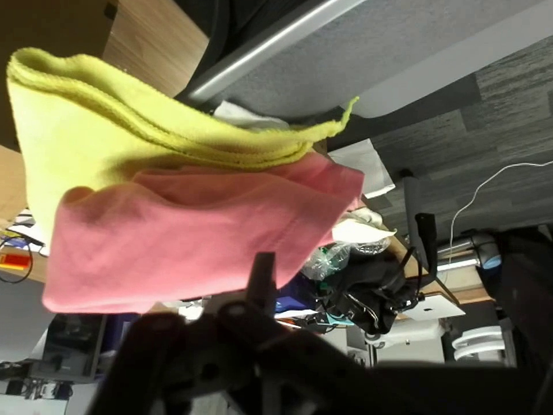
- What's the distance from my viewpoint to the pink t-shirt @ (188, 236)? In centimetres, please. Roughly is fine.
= 19
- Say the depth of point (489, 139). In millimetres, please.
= 1799
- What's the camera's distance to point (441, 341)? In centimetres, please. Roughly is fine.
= 346
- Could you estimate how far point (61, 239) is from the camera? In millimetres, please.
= 213
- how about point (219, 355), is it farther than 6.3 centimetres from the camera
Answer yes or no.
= Yes.
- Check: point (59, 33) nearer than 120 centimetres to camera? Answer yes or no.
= Yes.
